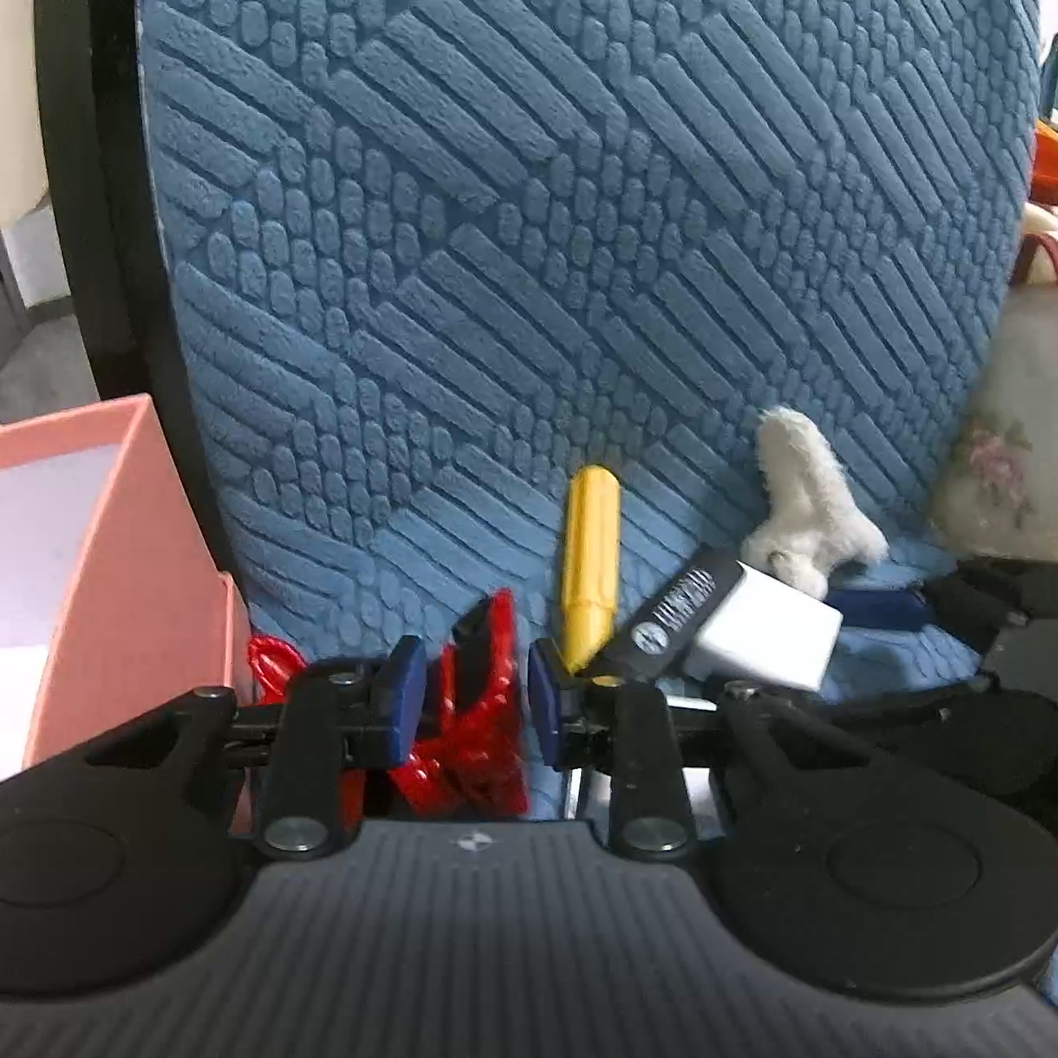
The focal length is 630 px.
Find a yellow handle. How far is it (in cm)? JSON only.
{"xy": [589, 585], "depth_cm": 22.9}
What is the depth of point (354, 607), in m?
0.254
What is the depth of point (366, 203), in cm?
17.1
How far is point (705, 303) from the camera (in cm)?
21.4
